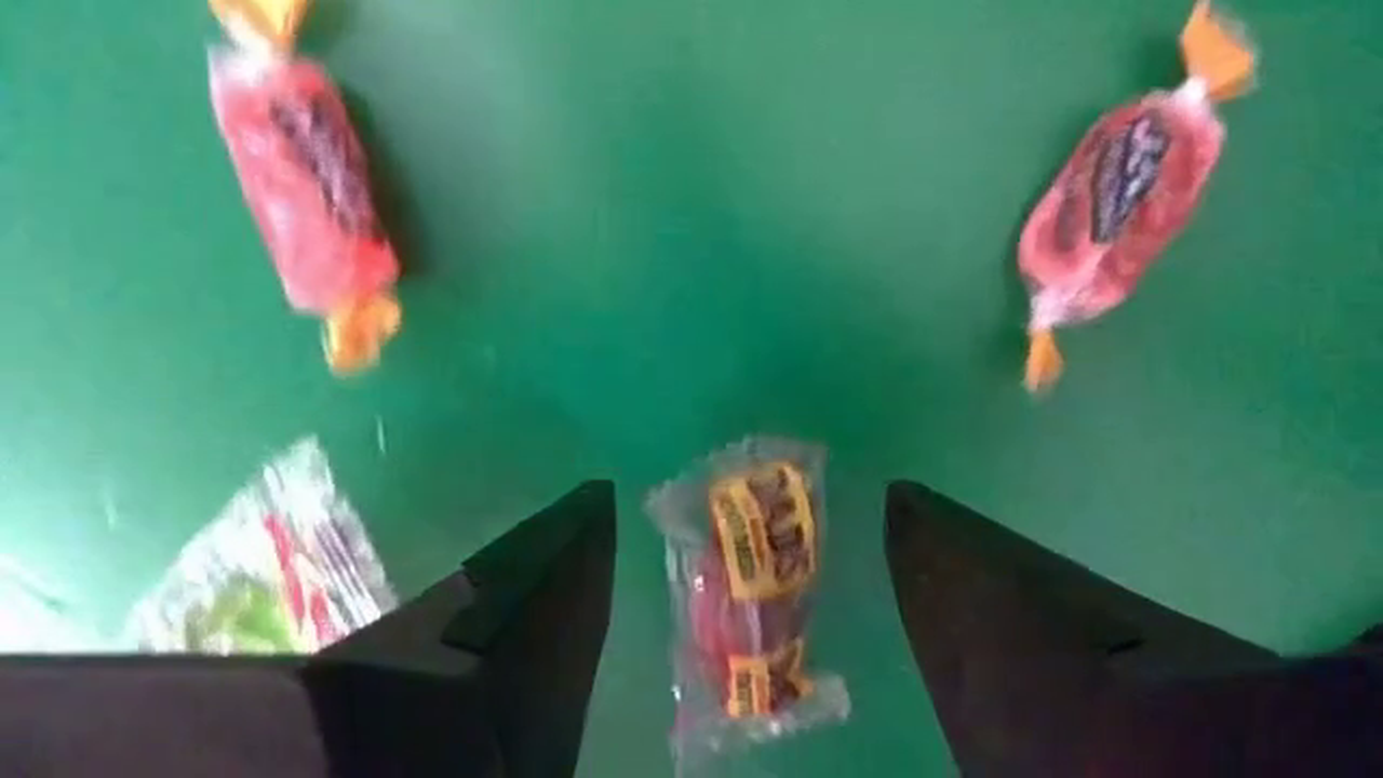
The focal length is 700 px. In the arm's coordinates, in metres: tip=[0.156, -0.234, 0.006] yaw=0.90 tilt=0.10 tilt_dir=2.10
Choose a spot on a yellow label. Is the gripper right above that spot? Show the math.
Yellow label: pixel (761, 500)
Spot straight below the gripper: (758, 511)
Offset right in the image ≈ 0.000 m
Offset up in the image ≈ 0.001 m
Image right, in the arm's axes = (cos(yaw), sin(yaw)) = (cos(0.90), sin(0.90)) = (0.622, 0.783)
Image up, in the arm's axes = (-sin(yaw), cos(yaw)) = (-0.783, 0.622)
Move = offset right · image right + offset up · image up = 0.000 · (0.622, 0.783) + 0.001 · (-0.783, 0.622) = (-0.001, 0.001) m
New position = tip + move = (0.156, -0.234) + (-0.001, 0.001) = (0.155, -0.233) m
Length of the move = √((-0.001)² + 0.001²) = 0.001 m
Lined up (within 0.02 m)? 0.001 < 0.02, so yes
